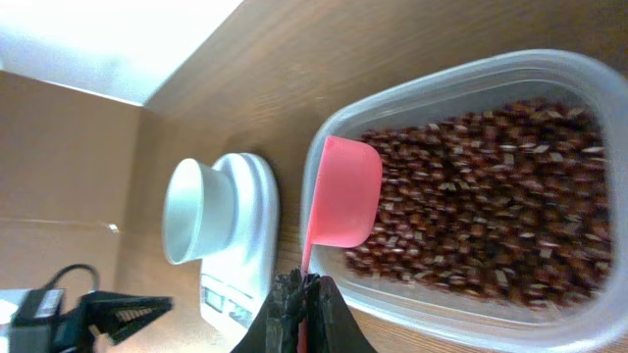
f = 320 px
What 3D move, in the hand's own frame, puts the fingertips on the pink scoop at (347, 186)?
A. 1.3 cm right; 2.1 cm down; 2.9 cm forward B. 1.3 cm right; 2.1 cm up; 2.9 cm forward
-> B
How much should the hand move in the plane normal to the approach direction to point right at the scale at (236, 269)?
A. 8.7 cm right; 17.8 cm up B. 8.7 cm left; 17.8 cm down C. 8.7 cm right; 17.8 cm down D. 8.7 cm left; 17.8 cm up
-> B
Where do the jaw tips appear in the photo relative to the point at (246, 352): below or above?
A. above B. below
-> A
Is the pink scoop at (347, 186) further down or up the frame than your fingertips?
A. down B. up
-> B
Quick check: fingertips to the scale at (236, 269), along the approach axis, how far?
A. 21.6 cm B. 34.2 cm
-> A
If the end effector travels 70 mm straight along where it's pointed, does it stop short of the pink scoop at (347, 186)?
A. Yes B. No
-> B
